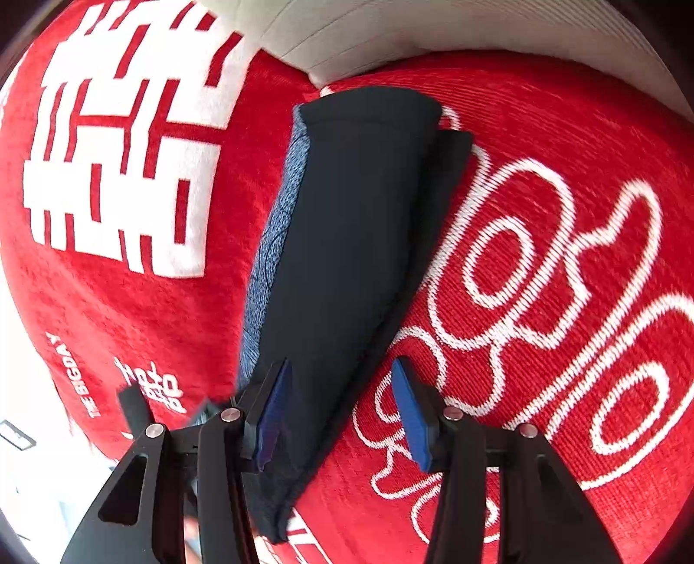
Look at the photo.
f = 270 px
| point <163, 243> distance from lens | 270 mm |
| far object point <345, 493> vs point <510, 186> | point <345, 493> |
| more distant of point <214, 140> / point <503, 460> | point <214, 140> |
| point <240, 109> distance from lens | 218 mm |
| point <311, 500> camera distance | 207 mm |
| distance between point <214, 140> and point <510, 186> | 277 mm |
